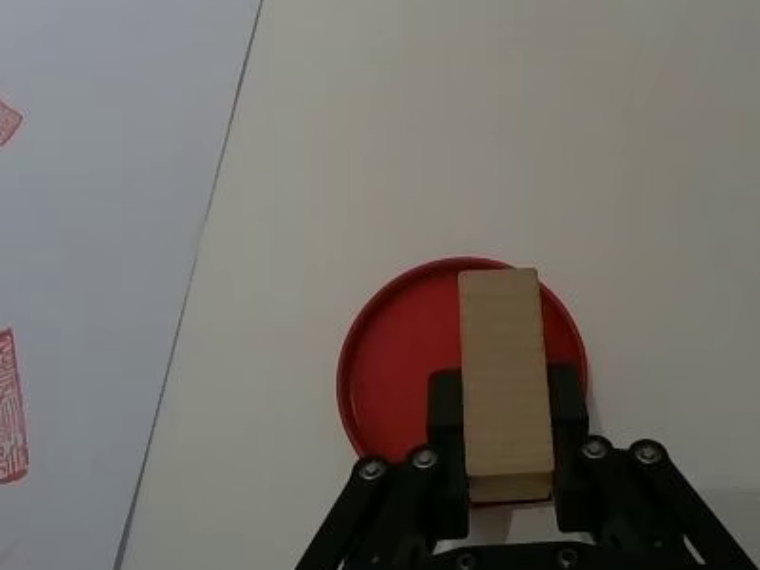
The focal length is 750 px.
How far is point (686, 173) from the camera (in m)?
0.223
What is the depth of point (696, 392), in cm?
19.3
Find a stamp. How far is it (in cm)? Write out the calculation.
Pixel: (500, 380)
Endpoints: (497, 271), (512, 500)
Span in pixels = √((512 - 497)² + (500 - 271)²) = 229 px
True span ≈ 4.8 cm
Depth = focal length · true span / span in pixels = 750 · 4.8 / 229 = 15.7 cm
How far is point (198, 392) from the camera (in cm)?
19.9
